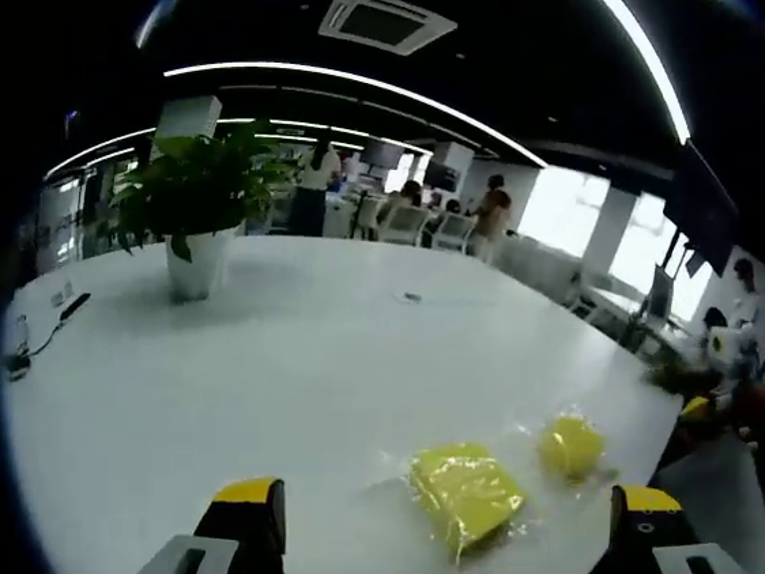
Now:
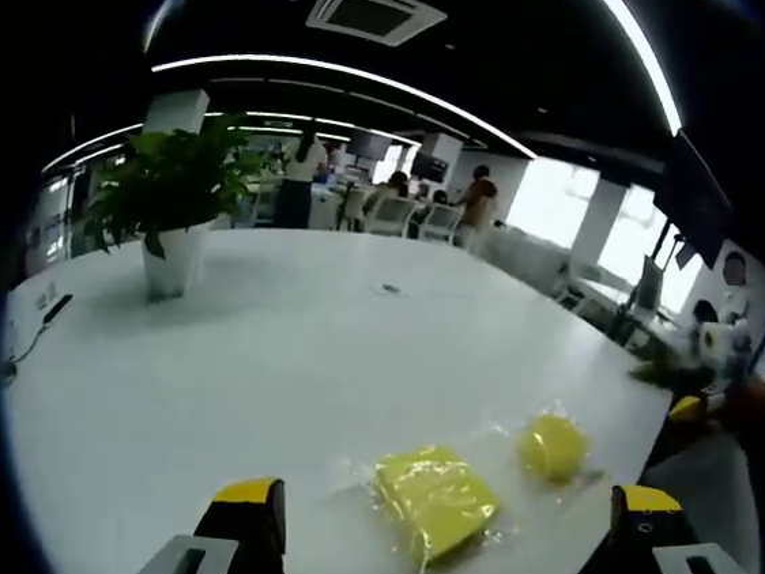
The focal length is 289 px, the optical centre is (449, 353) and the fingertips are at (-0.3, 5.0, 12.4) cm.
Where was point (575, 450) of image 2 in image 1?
[591, 450]
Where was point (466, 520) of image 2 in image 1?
[495, 510]
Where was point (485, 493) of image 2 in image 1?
[512, 486]
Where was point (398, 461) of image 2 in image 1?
[433, 456]
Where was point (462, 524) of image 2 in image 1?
[492, 514]
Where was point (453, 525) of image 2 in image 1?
[485, 515]
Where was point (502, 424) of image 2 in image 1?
[523, 424]
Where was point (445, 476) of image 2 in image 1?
[477, 470]
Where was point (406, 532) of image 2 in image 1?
[441, 522]
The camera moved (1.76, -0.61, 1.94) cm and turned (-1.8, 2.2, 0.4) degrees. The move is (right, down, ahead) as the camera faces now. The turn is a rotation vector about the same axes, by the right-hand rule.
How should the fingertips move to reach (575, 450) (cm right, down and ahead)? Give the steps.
In image 1: (591, 450)
Lens distortion: too large to triangulate
Estimated depth ≈ 29.0 cm
Right of the camera ≈ 14.1 cm
Down from the camera ≈ 11.0 cm
Offset = (right, down, depth) - fingertips = (14.1, 11.0, 29.0) - (-0.3, 5.0, 12.4) = (14.4, 6.0, 16.6) cm
Between the fingers? no
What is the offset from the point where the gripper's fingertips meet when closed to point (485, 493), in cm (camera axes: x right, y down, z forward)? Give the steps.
In image 1: (512, 486)
Lens distortion: small
Corrected for the turn = (512, 486) rotated by (1.8, -2.2, -0.4) degrees = (501, 474)
Disparity in y = 474 - 493 = -19 px
Pixels from centre = 474 - 353 = 121 px
Depth = (focal length · move down - pixels from centre · move ahead) / disparity = (289 · (-0.61) - 121 · 1.94) / (-19) = (-176.29 - 234.74) / (-19) = -411.03 / (-19) = 21.6 cm
Right of the camera ≈ 2.9 cm
Down from the camera ≈ 11.4 cm
Offset = (right, down, depth) - fingertips = (2.9, 11.4, 21.6) - (-0.3, 5.0, 12.4) = (3.2, 6.4, 9.2) cm
Between the fingers? no
